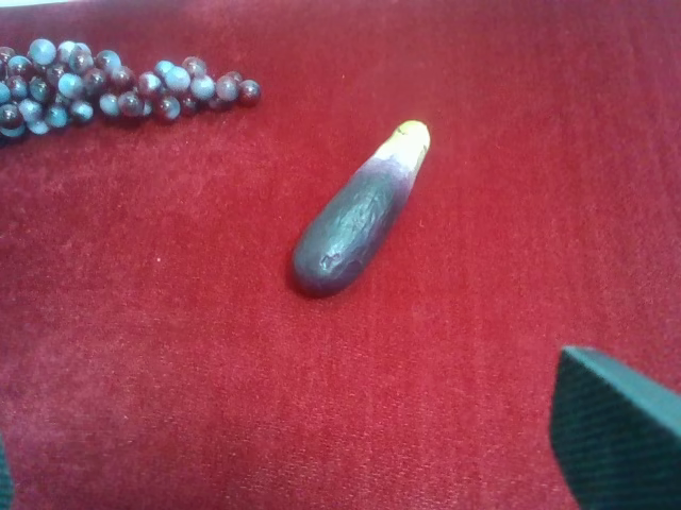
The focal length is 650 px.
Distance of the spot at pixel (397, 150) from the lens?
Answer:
Approximately 0.437 m.
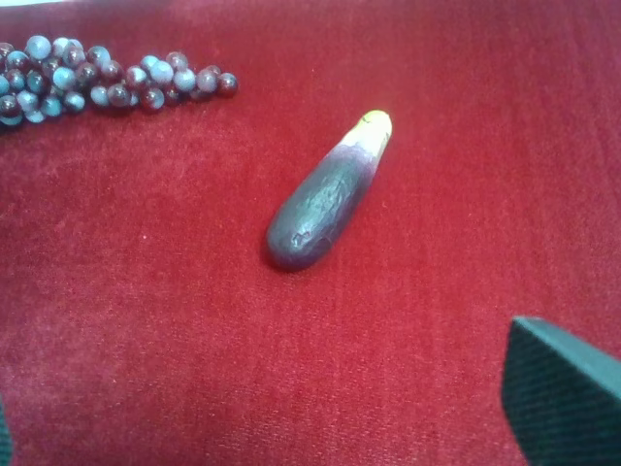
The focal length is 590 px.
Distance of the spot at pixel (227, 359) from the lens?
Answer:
Approximately 0.387 m.
